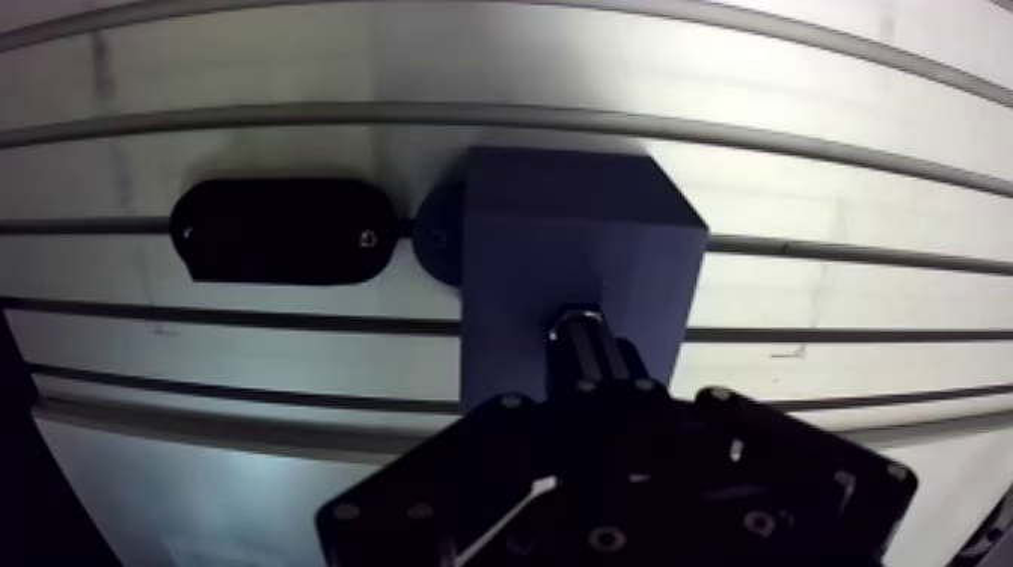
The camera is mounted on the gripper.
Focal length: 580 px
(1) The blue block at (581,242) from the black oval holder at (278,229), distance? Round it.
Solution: Just about 13 cm.
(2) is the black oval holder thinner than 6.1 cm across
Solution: yes
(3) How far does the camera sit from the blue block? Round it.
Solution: About 17 cm from the camera.
